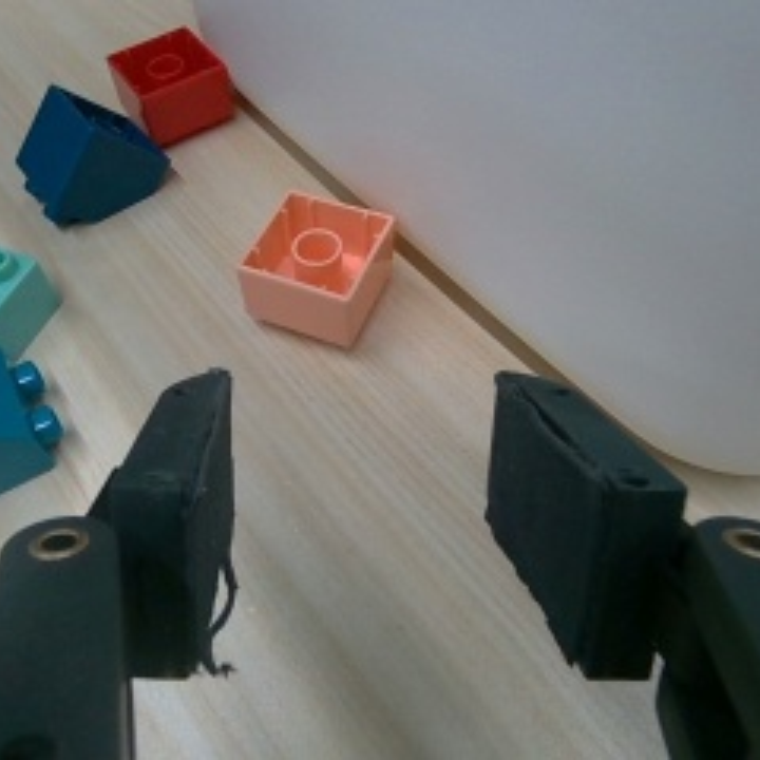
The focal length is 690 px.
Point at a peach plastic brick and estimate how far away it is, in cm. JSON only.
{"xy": [315, 270], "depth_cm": 17.6}
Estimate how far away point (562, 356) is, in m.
0.16
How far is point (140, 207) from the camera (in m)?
0.23
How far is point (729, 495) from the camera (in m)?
0.16
